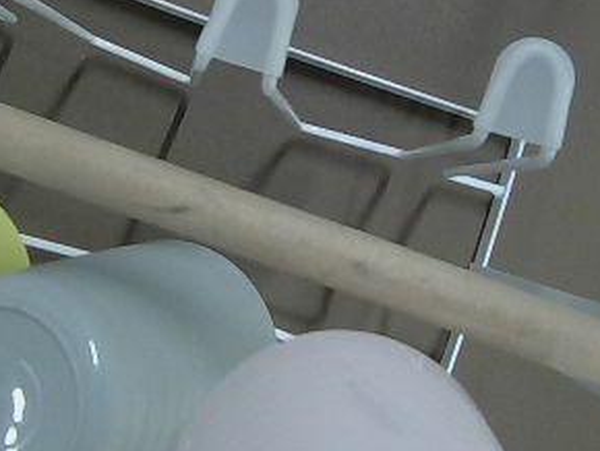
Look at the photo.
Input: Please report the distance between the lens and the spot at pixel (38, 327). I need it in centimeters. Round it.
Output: 22 cm.
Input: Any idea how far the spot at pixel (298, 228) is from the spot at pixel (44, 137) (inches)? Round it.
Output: 2 in.
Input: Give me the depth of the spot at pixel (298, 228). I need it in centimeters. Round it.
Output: 20 cm.
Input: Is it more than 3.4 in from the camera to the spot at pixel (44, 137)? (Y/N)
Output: Y.
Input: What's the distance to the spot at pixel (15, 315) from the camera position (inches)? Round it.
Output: 9 in.
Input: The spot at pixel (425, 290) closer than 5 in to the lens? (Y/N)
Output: N.
